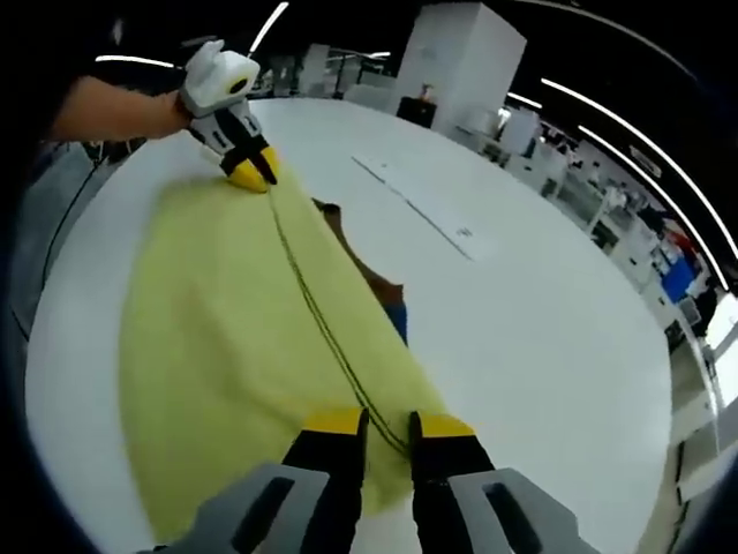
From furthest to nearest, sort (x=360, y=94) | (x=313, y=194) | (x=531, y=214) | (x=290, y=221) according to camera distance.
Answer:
(x=360, y=94), (x=531, y=214), (x=313, y=194), (x=290, y=221)

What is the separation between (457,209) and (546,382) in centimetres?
25.1

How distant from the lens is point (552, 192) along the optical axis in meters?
1.48

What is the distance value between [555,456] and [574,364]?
0.331 ft

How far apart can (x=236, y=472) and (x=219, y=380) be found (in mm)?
49

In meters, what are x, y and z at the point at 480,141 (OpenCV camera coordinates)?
(1.065, -1.677, 2.100)

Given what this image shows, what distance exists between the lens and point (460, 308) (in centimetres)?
18.7

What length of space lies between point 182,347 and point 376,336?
12.0 cm

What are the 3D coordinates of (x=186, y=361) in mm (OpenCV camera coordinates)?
(-110, 37, 101)

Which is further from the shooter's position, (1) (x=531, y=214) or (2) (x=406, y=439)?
(1) (x=531, y=214)

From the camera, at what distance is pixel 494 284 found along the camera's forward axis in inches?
8.69

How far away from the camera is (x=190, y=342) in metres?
0.11

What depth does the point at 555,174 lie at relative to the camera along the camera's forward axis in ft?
4.91

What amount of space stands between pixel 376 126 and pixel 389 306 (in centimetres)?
77.1

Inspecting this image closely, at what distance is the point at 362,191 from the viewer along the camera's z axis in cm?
28.8

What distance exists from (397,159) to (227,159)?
12.44 inches

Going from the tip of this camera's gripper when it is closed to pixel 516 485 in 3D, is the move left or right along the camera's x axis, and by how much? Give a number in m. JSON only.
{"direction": "right", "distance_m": 0.027}

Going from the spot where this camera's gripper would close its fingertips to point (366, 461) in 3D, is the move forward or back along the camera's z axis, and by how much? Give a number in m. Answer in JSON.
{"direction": "back", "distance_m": 0.034}

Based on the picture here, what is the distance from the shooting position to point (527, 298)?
0.22 metres

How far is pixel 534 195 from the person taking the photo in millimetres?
576

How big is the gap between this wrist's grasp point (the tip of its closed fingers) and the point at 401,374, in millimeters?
13

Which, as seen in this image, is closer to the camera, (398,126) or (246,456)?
(246,456)

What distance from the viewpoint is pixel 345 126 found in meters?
0.59

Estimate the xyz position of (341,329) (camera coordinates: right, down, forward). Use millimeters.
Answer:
(-24, 20, 145)

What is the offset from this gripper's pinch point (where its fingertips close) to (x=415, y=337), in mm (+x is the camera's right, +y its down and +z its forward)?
(11, -28, 32)

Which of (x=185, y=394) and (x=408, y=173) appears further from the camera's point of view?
(x=408, y=173)

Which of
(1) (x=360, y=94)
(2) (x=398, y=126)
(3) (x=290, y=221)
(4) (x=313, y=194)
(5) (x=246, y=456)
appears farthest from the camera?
(1) (x=360, y=94)
